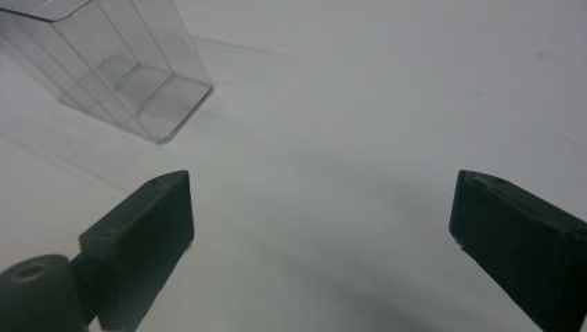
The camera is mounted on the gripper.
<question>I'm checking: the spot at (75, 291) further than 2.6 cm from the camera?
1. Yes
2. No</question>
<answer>1. Yes</answer>
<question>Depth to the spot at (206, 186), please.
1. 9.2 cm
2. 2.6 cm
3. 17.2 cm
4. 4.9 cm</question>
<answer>3. 17.2 cm</answer>
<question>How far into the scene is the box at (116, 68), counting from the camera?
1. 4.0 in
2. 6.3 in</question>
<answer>2. 6.3 in</answer>
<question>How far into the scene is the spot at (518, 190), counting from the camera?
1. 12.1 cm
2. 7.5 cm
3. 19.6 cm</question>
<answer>2. 7.5 cm</answer>
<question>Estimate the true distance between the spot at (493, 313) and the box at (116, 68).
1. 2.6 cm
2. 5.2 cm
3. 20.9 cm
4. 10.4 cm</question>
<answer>3. 20.9 cm</answer>
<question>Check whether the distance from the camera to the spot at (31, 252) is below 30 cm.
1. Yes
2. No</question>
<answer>1. Yes</answer>
